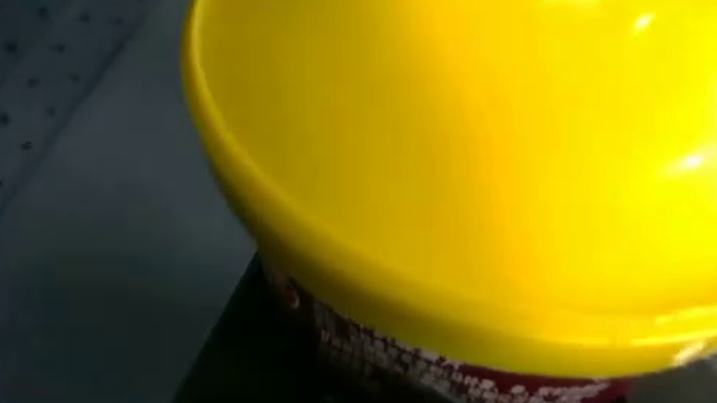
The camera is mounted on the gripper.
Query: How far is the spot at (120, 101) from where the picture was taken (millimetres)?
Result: 310
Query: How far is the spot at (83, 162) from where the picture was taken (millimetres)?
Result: 287
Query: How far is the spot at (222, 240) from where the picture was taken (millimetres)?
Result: 274
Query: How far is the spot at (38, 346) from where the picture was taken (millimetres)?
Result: 242
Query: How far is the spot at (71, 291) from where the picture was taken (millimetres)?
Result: 254
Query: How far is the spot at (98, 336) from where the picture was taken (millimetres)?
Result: 247
